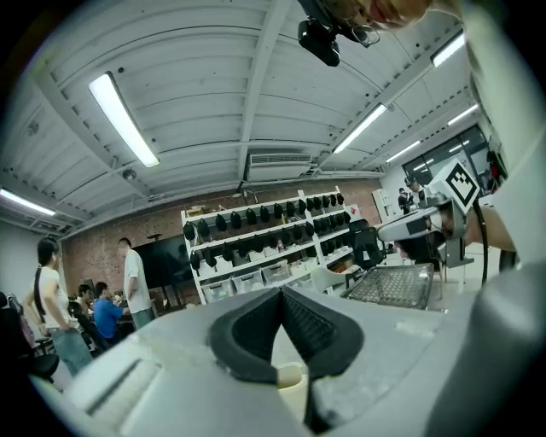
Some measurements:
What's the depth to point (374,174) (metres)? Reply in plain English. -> Judging by eye, point (374,174) is 3.55 m from the camera.
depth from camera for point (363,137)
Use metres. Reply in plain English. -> From where the picture was taken, point (363,137) is about 2.19 m away.
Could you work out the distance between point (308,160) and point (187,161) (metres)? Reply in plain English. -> The vector from point (308,160) to point (187,161) has a length of 2.19 m.
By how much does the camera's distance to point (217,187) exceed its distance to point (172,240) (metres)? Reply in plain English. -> How much farther point (217,187) is than point (172,240) from the camera: 0.66 m.
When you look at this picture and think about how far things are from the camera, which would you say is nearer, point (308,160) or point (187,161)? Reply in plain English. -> From the camera's viewpoint, the closer of point (308,160) and point (187,161) is point (187,161).
